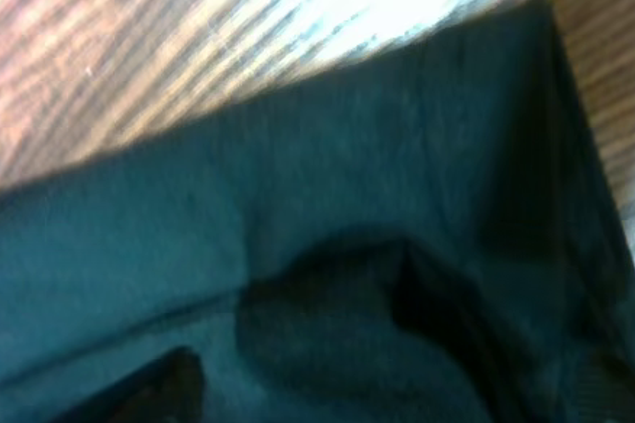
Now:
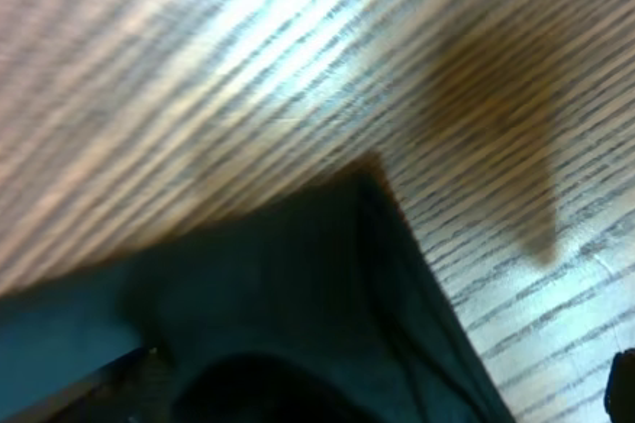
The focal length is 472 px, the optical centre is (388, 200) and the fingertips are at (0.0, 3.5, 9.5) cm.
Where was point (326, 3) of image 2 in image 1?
out of view
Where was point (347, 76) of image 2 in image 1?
out of view
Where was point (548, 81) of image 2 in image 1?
out of view
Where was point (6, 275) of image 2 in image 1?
[121, 136]
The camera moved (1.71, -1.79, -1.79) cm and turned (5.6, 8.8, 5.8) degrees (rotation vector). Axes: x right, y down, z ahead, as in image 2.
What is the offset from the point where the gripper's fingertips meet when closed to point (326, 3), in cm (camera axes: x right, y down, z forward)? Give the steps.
Same point in image 1: out of view, so can't triangulate
Depth by eye: about 9.7 cm
Right of the camera = (x - centre x) * depth / focal length = (326 - 388) * 9.7 / 472 = -1.3 cm
Down from the camera = (y - centre y) * depth / focal length = (3 - 200) * 9.7 / 472 = -4.0 cm
Offset = (right, down, depth) - fingertips = (-1.3, -4.0, 9.7) - (0.0, 3.5, 9.5) = (-1.3, -7.5, 0.2) cm
If I closed now, would that point be between the fingertips? no
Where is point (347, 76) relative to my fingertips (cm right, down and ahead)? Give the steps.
Same point in image 1: out of view, so can't triangulate
Depth by eye: about 10.2 cm
Right of the camera = (x - centre x) * depth / focal length = (347 - 388) * 10.2 / 472 = -0.9 cm
Down from the camera = (y - centre y) * depth / focal length = (76 - 200) * 10.2 / 472 = -2.7 cm
Offset = (right, down, depth) - fingertips = (-0.9, -2.7, 10.2) - (0.0, 3.5, 9.5) = (-0.9, -6.2, 0.7) cm
If I closed now, would that point be between the fingertips? no
